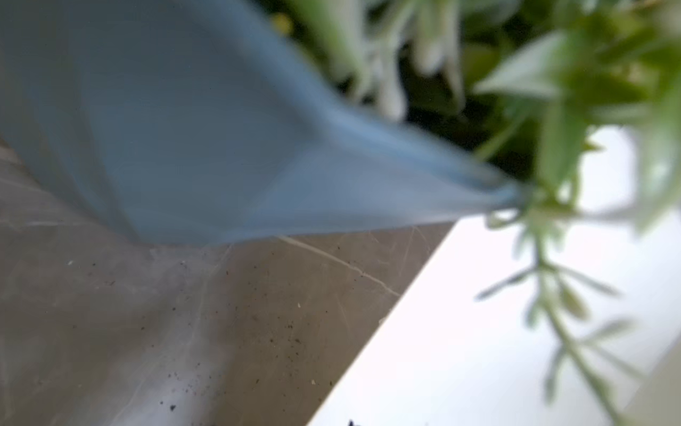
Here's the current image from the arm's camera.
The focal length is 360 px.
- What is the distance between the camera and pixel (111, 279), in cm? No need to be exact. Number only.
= 11
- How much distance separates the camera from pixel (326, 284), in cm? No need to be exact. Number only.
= 18
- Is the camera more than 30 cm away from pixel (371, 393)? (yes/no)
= No
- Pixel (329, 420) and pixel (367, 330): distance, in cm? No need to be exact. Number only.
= 5
